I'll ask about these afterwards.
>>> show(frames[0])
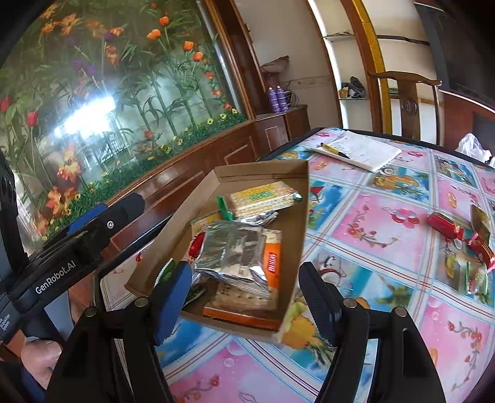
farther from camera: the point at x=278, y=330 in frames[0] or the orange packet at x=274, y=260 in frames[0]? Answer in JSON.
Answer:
{"result": "orange packet at x=274, y=260 in frames[0]"}
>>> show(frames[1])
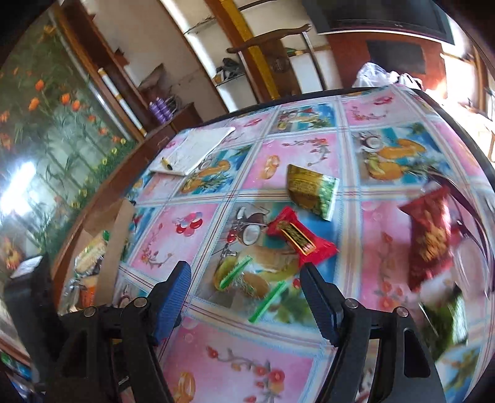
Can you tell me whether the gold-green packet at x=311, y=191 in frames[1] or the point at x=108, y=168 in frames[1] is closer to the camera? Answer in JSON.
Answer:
{"result": "gold-green packet at x=311, y=191 in frames[1]"}
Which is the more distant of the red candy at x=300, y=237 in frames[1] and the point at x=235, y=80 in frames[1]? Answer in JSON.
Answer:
{"result": "point at x=235, y=80 in frames[1]"}
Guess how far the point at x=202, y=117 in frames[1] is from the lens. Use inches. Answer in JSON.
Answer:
{"result_in": 63.4}
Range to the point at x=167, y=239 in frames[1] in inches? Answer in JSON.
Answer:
{"result_in": 10.1}
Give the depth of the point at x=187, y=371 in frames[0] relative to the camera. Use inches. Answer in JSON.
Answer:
{"result_in": 5.3}
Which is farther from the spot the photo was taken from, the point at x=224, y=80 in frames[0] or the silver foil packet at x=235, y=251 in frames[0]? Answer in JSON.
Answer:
{"result": "point at x=224, y=80 in frames[0]"}
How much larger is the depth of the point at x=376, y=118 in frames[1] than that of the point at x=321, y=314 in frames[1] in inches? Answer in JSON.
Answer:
{"result_in": 6.2}
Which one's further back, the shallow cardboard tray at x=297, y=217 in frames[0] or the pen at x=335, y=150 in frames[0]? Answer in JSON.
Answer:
{"result": "pen"}
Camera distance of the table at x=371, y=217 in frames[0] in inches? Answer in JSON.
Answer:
{"result_in": 9.0}
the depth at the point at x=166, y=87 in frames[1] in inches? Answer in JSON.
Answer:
{"result_in": 54.9}
